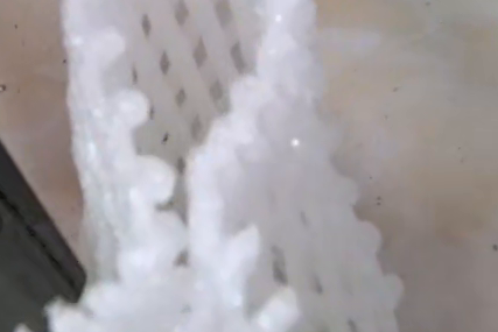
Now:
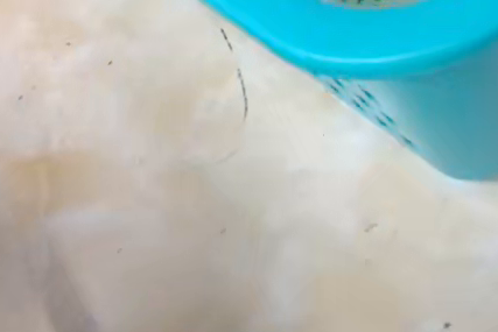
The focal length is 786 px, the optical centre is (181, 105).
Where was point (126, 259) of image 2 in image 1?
[408, 100]
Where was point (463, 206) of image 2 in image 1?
out of view
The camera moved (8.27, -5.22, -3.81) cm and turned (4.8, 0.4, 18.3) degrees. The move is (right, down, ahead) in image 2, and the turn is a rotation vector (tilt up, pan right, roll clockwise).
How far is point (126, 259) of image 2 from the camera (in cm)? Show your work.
Same point in image 1: (408, 100)
Lens distortion: small, but non-square pixels can throw off triangulation
Depth ≈ 26.8 cm
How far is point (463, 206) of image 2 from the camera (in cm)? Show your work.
Same point in image 1: out of view, so can't triangulate
Depth ≈ 22.5 cm
